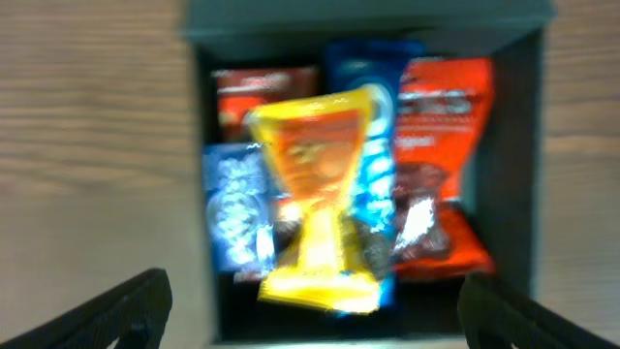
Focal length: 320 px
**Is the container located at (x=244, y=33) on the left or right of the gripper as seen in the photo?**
Looks like left.

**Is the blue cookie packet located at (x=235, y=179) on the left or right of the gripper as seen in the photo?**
Looks like left.

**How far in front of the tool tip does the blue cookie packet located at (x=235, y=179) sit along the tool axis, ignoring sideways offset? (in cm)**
Looks like 8.7 centimetres.

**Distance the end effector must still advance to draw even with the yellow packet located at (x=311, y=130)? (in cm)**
Still 8.8 centimetres.

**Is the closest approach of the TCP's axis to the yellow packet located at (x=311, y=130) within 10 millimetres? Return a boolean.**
False

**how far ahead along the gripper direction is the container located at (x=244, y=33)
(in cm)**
Looks like 11.4 centimetres.

